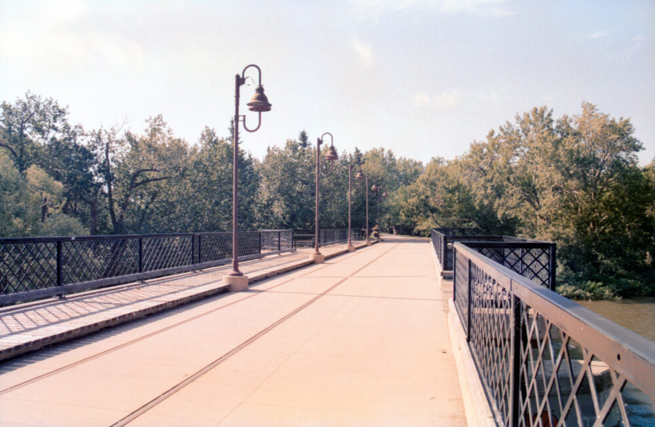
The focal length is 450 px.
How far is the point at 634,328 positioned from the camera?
23.9m

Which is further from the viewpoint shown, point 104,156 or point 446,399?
point 104,156

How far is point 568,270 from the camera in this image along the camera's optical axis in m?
34.9

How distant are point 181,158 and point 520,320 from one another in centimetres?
3969

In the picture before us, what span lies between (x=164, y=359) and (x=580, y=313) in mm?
4600

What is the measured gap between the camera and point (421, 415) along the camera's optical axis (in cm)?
358

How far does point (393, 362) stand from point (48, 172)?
37482mm

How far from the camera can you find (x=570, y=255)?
3706cm

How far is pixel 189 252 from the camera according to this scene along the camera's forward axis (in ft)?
42.2

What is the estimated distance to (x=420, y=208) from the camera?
172ft

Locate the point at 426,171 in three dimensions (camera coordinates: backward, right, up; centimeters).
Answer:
(-5391, 1201, 504)

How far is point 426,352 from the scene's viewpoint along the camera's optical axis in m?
5.37

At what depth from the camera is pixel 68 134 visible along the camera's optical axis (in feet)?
120

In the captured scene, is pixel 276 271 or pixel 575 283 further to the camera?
pixel 575 283

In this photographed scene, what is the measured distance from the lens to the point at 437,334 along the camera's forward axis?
6234 mm

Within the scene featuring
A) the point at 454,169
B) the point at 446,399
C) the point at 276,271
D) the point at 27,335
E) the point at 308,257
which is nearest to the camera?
the point at 446,399

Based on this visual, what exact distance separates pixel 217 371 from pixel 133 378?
2.64ft

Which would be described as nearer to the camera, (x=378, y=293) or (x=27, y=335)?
(x=27, y=335)

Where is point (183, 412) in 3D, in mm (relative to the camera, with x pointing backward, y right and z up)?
(-3607, -1165, -1616)

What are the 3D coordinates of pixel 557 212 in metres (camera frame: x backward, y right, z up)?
(-37.75, 19.52, 0.08)

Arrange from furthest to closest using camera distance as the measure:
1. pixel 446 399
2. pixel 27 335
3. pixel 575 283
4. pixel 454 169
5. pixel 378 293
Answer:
pixel 454 169 > pixel 575 283 > pixel 378 293 > pixel 27 335 > pixel 446 399

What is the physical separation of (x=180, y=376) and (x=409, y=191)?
53488 mm

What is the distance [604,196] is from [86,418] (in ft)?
138
